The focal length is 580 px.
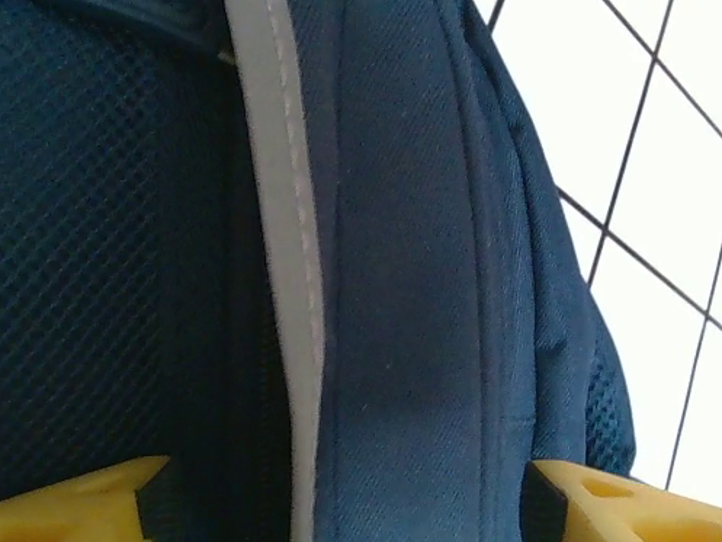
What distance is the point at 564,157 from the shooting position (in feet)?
0.841

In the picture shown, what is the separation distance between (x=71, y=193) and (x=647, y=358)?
282 millimetres

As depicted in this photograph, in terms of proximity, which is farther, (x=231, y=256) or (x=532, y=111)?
(x=532, y=111)

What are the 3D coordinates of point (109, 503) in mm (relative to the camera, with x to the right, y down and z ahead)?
(-32, 30, 72)

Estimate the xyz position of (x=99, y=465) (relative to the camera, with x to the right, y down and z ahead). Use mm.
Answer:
(-38, 28, 82)

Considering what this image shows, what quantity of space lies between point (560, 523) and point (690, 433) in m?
0.277

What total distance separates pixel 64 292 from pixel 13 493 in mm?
28

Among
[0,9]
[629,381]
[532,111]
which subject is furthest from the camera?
[629,381]

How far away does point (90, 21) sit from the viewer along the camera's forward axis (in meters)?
0.082

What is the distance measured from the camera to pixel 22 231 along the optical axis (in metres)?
0.076

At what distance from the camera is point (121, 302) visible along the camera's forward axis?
8.2 cm

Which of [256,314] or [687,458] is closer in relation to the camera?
[256,314]

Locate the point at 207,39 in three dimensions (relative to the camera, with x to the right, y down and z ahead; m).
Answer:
(-0.024, -0.036, 0.088)

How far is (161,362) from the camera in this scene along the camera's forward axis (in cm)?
8.5

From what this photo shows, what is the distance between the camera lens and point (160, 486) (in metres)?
0.081

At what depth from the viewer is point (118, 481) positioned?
0.078m

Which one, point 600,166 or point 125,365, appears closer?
point 125,365

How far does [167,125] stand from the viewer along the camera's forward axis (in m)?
0.088

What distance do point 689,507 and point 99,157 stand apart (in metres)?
0.093

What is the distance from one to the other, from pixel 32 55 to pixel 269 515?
0.082 metres

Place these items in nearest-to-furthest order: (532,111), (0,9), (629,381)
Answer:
(0,9)
(532,111)
(629,381)

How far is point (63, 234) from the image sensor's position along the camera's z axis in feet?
0.257

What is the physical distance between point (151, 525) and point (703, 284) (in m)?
0.326
